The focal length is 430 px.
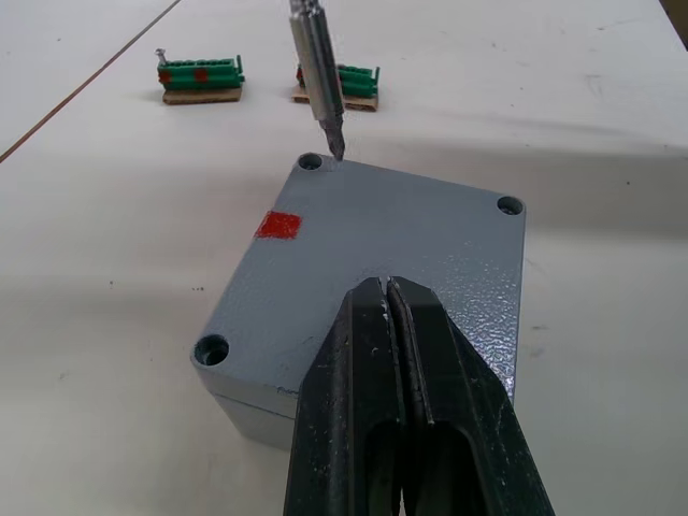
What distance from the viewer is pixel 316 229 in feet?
0.38

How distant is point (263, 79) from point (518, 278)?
21.7 cm

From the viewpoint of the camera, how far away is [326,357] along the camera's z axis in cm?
7.6

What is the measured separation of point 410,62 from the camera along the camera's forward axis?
28.5cm

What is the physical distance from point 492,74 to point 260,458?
0.27m

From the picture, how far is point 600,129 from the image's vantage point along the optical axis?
0.815ft

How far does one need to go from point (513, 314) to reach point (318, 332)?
4.7 centimetres

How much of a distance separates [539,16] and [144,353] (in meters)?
0.38

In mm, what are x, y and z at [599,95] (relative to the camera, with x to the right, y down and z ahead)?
(165, -106, 272)

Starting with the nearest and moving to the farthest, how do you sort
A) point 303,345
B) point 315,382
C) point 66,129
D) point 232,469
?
point 315,382, point 303,345, point 232,469, point 66,129

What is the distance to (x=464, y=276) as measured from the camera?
109mm

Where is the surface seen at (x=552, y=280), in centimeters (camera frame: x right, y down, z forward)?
(8.7, 0.9, 17.8)

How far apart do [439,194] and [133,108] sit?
7.81 inches

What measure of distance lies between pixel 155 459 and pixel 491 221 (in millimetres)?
123

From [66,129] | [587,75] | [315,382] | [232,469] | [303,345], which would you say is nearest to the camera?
[315,382]

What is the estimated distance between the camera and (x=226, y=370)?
0.300 feet

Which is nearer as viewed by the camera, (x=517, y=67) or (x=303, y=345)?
(x=303, y=345)

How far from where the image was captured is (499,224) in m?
0.12

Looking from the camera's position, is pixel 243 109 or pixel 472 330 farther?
pixel 243 109

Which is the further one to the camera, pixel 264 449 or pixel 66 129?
pixel 66 129

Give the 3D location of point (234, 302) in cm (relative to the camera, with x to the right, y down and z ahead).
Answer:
(-2.7, 1.1, 10.2)

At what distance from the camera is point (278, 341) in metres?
0.10

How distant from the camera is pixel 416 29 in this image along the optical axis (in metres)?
0.32
